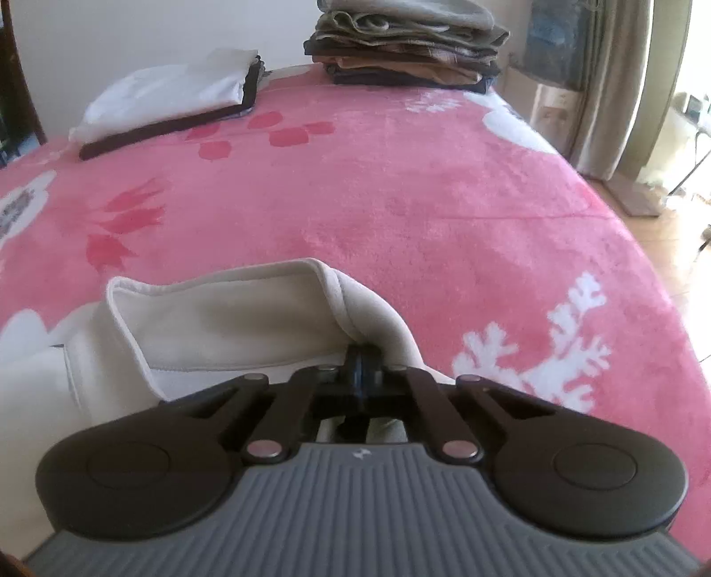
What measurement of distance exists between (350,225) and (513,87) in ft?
4.400

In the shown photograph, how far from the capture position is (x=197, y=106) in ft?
1.175

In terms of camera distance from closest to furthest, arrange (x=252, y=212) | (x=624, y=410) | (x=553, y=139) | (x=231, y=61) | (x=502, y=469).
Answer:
(x=502, y=469)
(x=624, y=410)
(x=252, y=212)
(x=231, y=61)
(x=553, y=139)

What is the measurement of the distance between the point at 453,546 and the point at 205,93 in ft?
1.590

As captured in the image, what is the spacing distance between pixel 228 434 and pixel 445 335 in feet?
0.418

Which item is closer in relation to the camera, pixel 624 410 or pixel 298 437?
pixel 298 437

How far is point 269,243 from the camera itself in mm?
220

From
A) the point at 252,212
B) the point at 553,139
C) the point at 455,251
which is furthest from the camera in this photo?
the point at 553,139

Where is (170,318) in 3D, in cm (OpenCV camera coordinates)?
(-9.5, 2.2, 14.6)

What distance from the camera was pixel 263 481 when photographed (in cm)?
4.7

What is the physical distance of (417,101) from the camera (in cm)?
37.0

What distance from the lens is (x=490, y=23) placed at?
1.050 feet

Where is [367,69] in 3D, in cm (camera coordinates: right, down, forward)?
(1.0, -28.0, 39.2)

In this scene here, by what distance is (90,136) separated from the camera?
13.25 inches

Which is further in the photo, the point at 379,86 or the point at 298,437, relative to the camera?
the point at 379,86

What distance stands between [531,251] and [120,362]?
24.8 cm

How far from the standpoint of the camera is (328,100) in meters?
0.385

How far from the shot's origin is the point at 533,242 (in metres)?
0.207

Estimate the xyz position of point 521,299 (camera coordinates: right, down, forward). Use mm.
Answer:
(94, 15, 177)

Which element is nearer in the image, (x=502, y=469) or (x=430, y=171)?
(x=502, y=469)

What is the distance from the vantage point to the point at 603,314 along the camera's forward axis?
0.166 m

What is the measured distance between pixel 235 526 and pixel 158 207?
0.297 m

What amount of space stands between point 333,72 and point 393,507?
0.491 meters
